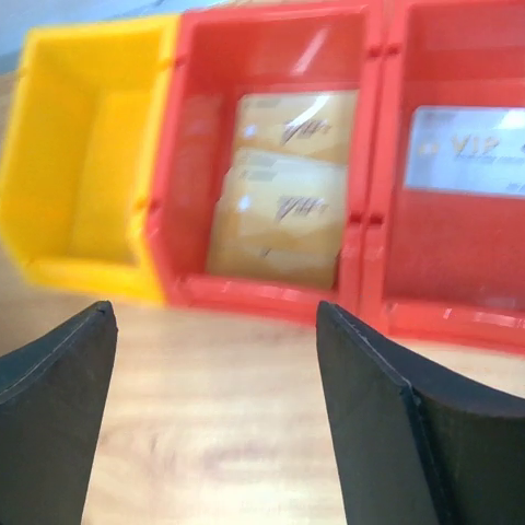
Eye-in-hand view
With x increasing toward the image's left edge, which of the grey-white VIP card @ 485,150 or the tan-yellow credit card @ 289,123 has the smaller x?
the grey-white VIP card
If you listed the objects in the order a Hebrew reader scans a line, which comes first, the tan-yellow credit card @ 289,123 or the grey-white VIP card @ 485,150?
the grey-white VIP card
